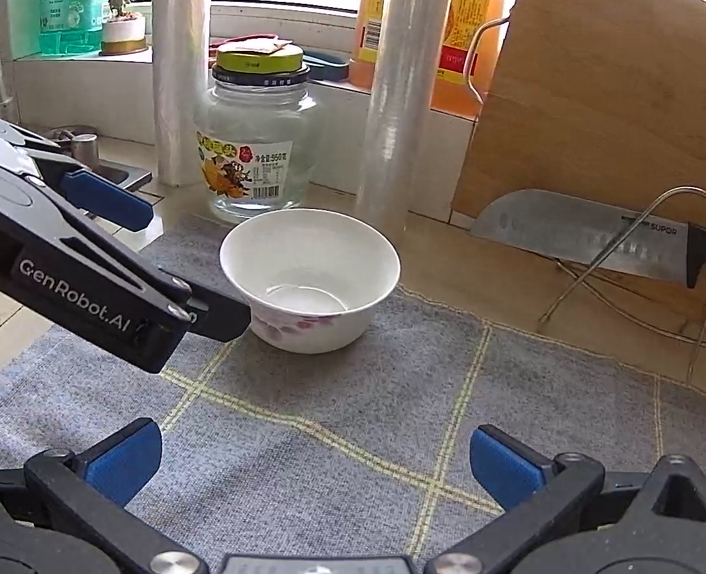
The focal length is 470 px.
Subtracting the depth of pixel column 469, row 431 from that of pixel column 405, row 345 gives forty-three millimetres.
Pixel column 226, row 420 is at a depth of two hundred fifty-two millimetres.
Pixel column 171, row 429 sits two hundred forty-one millimetres from the camera.
Looking through the camera, pixel column 547, row 391 is about three hundred one millimetres away.
The distance between the lens and pixel column 673, row 201 is two hundred ninety-seven millimetres.
The picture puts pixel column 382, row 218 at a depth of four hundred millimetres.
